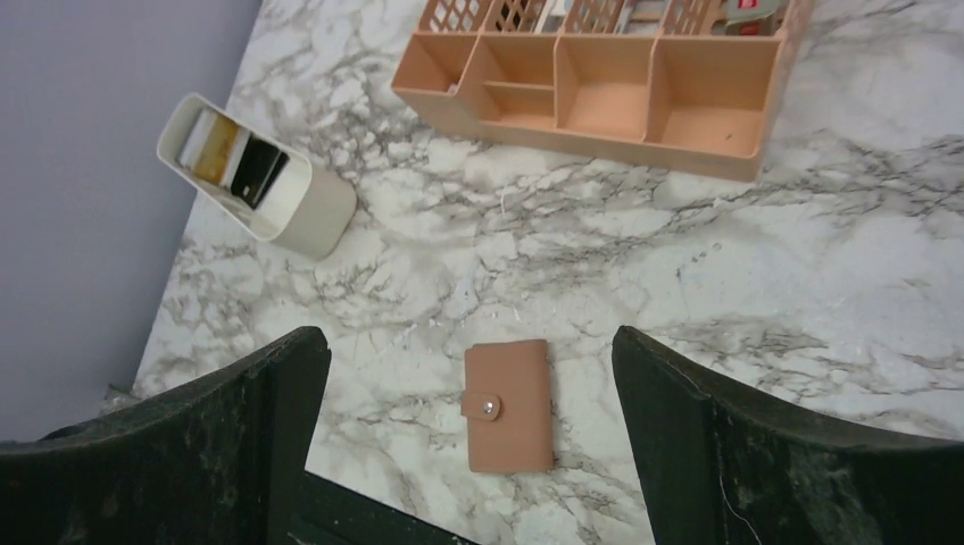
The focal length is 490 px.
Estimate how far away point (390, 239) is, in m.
0.54
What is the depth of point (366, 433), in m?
0.49
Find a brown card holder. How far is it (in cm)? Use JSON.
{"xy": [507, 413], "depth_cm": 40.7}
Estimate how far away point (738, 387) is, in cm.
9.5
